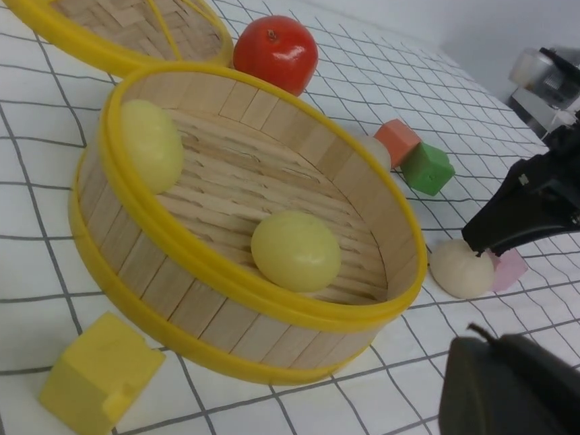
distance camera the point at 62,392
Roughly 24.6 cm
distance camera the point at 440,184
Roughly 61.8 cm
distance camera the point at 203,417
Roughly 29.7 cm
distance camera the point at 187,282
Roughly 29.0 cm
distance camera the point at 32,191
Roughly 33.8 cm
distance camera the point at 137,317
Roughly 31.1 cm
